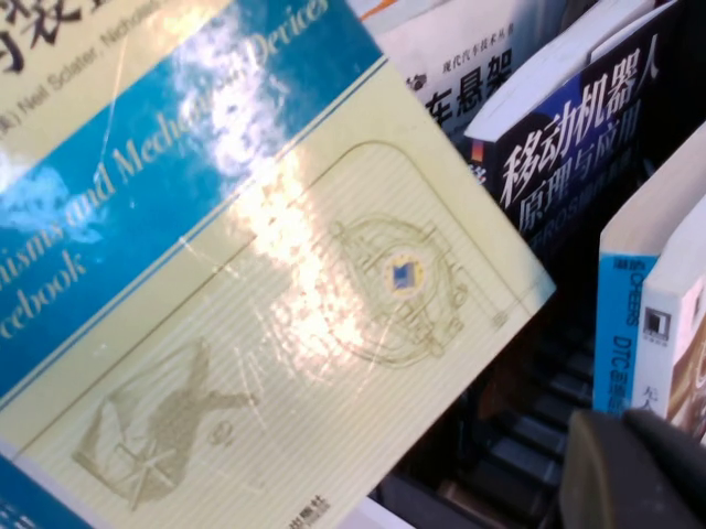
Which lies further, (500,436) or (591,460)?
(500,436)

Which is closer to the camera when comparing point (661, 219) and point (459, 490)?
point (661, 219)

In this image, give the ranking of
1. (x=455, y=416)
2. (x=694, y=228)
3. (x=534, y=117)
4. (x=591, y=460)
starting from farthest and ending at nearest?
(x=455, y=416)
(x=534, y=117)
(x=694, y=228)
(x=591, y=460)

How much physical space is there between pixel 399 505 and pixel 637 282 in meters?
0.18

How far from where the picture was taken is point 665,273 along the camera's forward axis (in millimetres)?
216

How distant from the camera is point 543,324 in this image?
1.302 feet

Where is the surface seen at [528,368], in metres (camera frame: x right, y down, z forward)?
(0.108, 0.054, 0.405)

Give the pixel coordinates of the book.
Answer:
(255,254)

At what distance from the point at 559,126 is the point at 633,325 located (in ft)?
0.37

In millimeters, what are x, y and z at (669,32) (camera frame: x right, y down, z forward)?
(170, -132, 361)

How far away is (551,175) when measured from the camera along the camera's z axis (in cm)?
32.4

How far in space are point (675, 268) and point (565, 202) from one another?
0.453 ft

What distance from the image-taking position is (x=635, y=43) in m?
0.34

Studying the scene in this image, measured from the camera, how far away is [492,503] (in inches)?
16.07

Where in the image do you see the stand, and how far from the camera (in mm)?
(519, 442), 420 mm

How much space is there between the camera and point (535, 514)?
1.288 ft

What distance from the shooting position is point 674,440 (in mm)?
101

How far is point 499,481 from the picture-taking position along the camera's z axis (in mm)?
412

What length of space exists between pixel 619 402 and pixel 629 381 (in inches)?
0.60
